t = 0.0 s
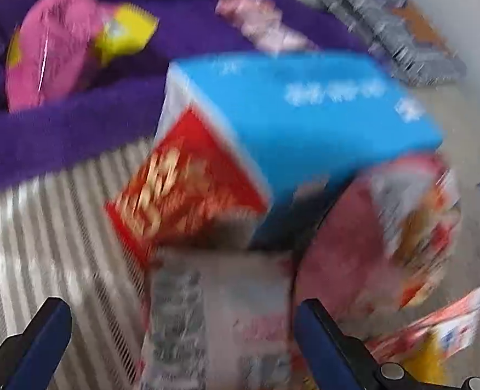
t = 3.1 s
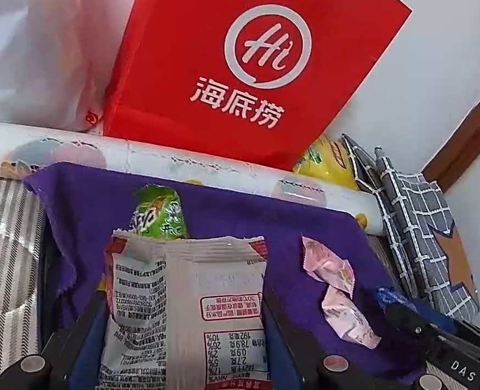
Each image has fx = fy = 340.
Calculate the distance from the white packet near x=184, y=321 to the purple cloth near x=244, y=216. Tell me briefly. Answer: About 21.1 cm apart.
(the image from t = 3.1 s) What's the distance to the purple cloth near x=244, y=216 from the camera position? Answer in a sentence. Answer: I'd say 31.3 cm.
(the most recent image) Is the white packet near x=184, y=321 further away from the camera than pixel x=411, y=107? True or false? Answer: False.
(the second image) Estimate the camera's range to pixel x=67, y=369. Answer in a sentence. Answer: Pixel x=67, y=369 sits about 6.6 cm away.
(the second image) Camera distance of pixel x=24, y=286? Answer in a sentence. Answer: The depth is 17.6 cm.
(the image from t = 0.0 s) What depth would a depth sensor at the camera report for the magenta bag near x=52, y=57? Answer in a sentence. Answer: I'd say 15.1 cm.
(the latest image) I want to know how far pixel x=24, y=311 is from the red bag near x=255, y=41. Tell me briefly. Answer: About 27.8 cm.
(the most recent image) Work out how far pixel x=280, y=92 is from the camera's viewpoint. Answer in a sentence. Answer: Its depth is about 32.1 cm.
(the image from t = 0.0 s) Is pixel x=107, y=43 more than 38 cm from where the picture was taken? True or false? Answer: False.
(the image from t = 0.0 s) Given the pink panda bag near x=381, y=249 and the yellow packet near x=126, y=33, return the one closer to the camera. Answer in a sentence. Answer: Pretty sure it's the pink panda bag.
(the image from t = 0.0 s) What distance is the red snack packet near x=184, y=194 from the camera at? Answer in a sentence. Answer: That's 12.5 cm.
